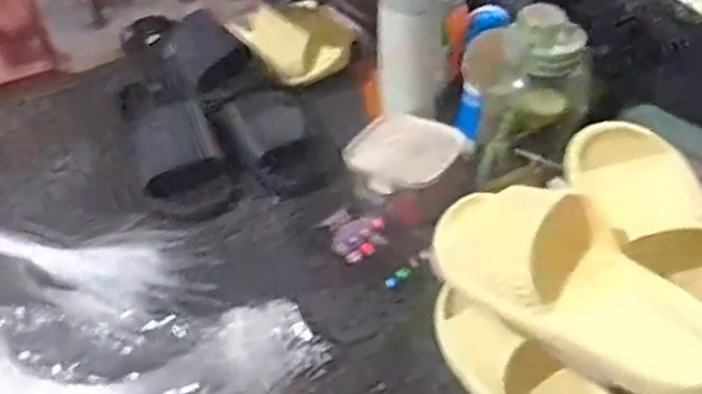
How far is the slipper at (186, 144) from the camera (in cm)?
87.9
